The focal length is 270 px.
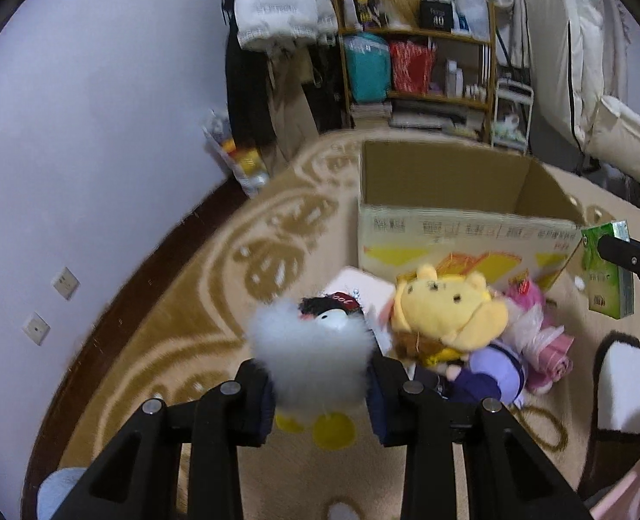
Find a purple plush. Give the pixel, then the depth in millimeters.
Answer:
(493, 372), 155 millimeters

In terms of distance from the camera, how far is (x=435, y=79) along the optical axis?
1011mm

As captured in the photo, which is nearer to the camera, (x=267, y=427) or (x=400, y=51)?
(x=267, y=427)

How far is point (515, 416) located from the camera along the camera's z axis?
0.521 ft

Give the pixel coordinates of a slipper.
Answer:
(623,393)

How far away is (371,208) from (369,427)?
175 millimetres

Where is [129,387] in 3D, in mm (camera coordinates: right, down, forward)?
(-220, 143, 221)

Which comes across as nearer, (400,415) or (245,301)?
(400,415)

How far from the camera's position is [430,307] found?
0.197m

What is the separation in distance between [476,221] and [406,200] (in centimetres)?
16.7

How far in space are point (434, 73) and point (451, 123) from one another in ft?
0.923

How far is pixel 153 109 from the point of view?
0.785m

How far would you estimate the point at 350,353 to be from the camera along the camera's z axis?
88mm

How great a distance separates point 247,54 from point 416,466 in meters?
1.202

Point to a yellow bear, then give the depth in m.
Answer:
(450, 315), 0.183 m

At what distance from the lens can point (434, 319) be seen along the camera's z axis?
0.192 m

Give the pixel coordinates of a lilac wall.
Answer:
(87, 117)

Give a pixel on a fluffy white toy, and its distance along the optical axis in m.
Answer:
(312,354), 0.087 m

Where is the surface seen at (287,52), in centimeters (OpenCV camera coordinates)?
(-13.7, -88.5, 87.8)

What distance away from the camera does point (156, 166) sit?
89.9cm

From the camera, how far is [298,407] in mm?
87

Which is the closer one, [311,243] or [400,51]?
[311,243]
